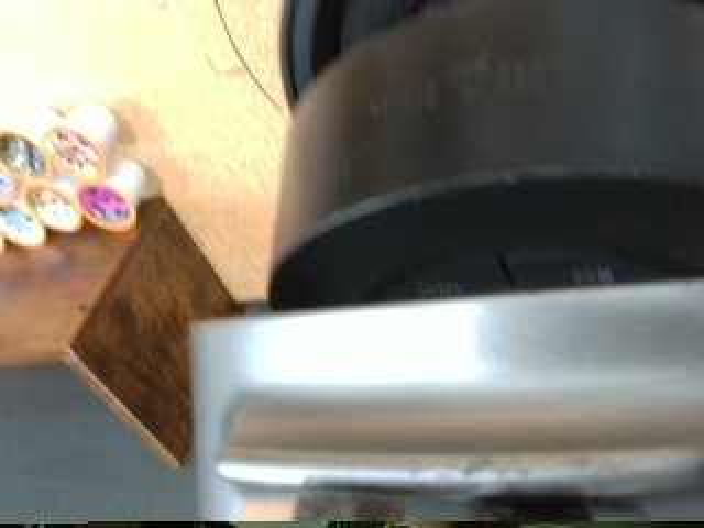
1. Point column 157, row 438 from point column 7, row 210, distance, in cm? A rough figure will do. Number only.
24
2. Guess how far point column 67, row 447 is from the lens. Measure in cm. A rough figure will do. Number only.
62
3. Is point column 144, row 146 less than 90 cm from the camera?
yes
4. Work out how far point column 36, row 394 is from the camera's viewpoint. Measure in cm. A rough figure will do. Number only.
68
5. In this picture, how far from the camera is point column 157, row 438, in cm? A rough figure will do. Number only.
55
